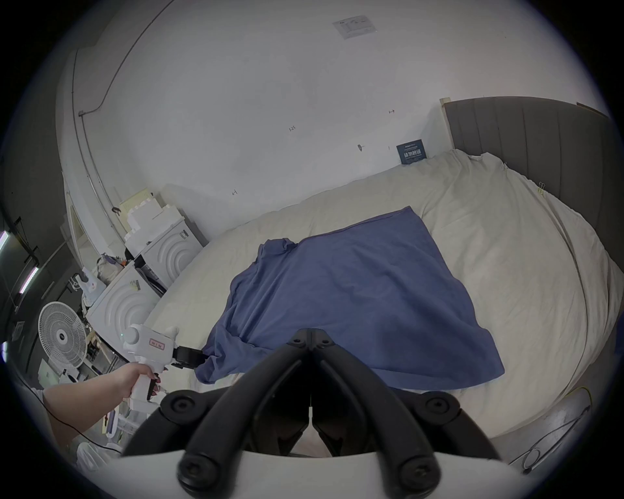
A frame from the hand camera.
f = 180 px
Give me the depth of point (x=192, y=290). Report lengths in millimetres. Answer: 787
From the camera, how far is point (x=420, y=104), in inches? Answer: 29.4
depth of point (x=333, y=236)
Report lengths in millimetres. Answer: 584
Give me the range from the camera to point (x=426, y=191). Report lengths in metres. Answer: 0.546
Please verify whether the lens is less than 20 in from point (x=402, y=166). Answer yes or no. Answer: no
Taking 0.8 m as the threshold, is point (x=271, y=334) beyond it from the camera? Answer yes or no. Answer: no
